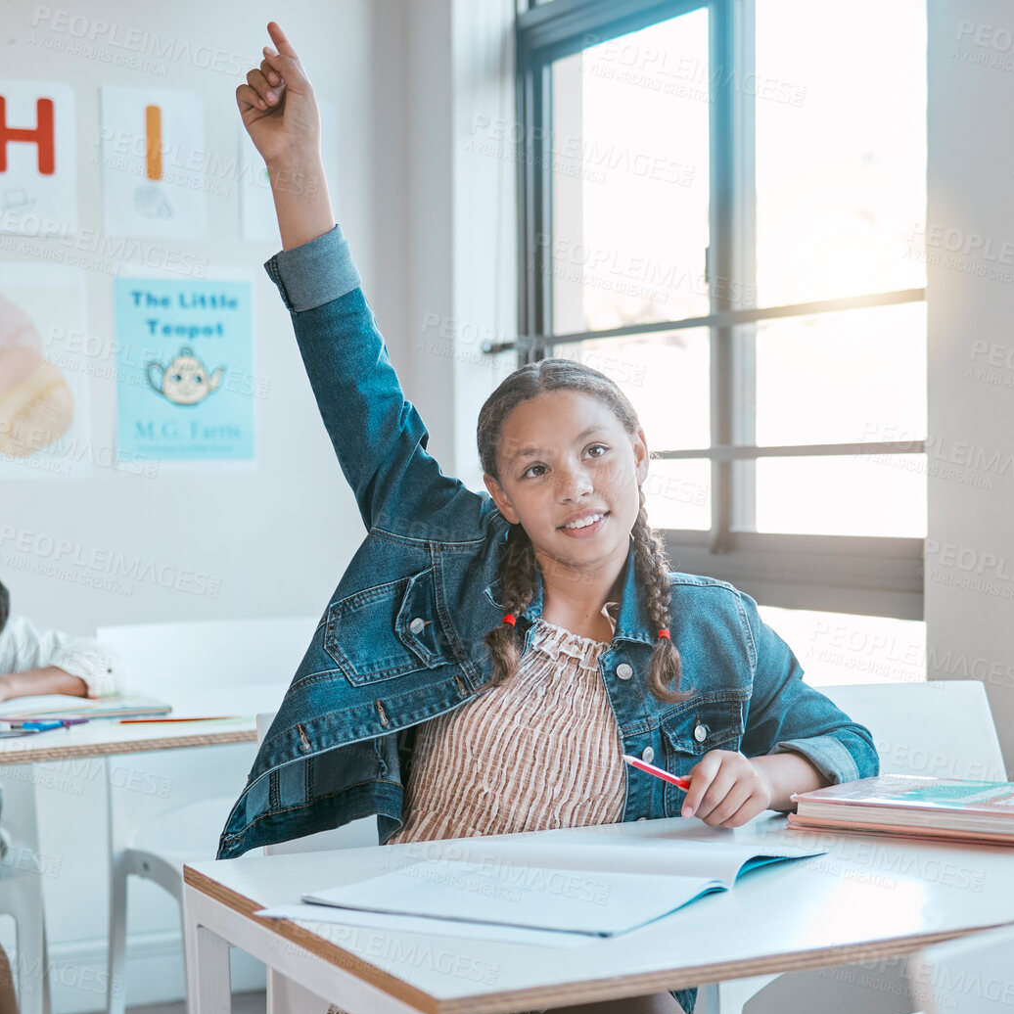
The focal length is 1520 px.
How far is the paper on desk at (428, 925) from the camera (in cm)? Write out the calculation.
Edges: (268, 908), (593, 942)
Physical size ≈ 25.3 cm
Size in pixels = sqrt((593 - 268)^2 + (942 - 908)^2) = 327 px
Distance = focal length * physical size / size in pixels = 1520 * 25.3 / 327 = 117.6 cm
